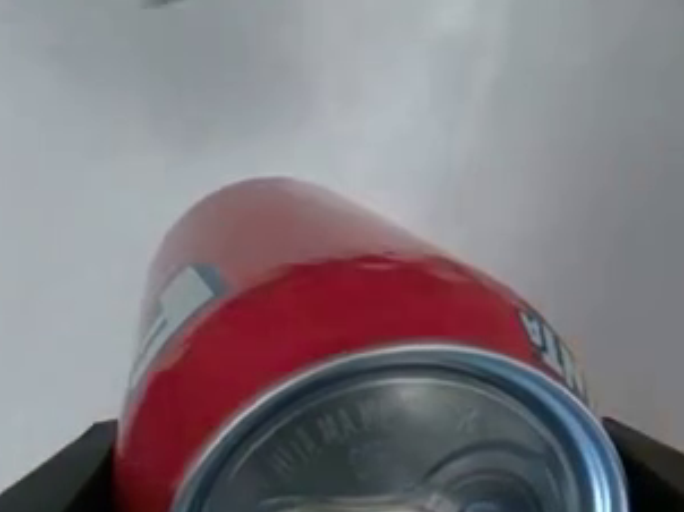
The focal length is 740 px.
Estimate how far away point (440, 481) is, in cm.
8.3
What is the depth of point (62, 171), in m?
0.32
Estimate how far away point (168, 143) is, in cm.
32.5
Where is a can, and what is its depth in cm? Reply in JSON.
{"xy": [370, 476], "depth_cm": 8.1}
